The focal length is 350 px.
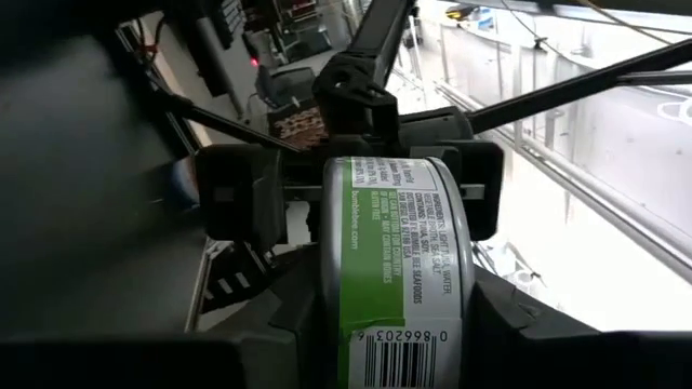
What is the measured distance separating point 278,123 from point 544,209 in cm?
339.5

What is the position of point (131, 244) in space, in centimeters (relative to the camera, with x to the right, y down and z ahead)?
(-24.6, 5.3, 39.2)

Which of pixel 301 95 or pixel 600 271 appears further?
pixel 301 95

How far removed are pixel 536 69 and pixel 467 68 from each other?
1.260 m

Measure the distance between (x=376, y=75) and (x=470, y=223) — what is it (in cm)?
17.9

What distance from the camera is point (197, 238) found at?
54.7cm

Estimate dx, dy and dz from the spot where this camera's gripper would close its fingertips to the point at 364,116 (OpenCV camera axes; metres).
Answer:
(0.003, -0.088, 0.187)

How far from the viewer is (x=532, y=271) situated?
3758mm

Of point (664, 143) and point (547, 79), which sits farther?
point (547, 79)

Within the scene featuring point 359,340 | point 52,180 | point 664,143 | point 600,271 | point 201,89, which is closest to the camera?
point 359,340

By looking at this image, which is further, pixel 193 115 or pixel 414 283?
pixel 193 115

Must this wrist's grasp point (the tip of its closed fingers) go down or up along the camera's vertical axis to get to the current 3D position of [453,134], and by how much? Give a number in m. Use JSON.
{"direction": "up", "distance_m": 0.070}

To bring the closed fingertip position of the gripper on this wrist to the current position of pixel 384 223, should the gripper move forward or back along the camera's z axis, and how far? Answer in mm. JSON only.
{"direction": "back", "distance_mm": 25}

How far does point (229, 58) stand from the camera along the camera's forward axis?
35.62 inches

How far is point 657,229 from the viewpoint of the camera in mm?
2310

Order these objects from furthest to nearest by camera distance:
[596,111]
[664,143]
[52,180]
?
1. [596,111]
2. [664,143]
3. [52,180]

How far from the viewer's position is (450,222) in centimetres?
8.6

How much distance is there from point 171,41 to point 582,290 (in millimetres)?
3757

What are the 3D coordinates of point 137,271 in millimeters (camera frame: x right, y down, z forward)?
(-235, 82, 387)

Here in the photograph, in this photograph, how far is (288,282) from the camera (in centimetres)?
7.7

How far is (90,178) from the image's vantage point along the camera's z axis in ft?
1.191

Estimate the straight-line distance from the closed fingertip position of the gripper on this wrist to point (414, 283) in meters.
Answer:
0.033

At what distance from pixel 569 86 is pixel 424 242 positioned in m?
0.704

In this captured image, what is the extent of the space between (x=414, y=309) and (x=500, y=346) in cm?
1.8

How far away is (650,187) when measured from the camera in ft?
7.675

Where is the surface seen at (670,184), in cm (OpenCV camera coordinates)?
(204.6, -8.6, 220.2)

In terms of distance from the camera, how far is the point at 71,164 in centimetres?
34.4
